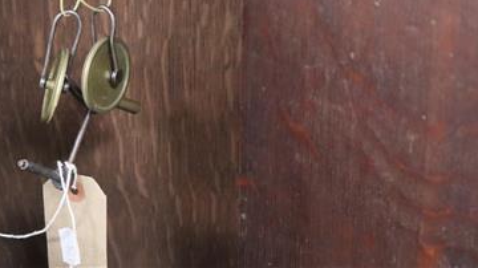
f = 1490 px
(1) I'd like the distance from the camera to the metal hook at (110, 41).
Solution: About 97.8 cm
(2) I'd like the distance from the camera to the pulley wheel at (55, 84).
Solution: About 95.5 cm
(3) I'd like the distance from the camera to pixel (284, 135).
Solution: About 85.4 cm
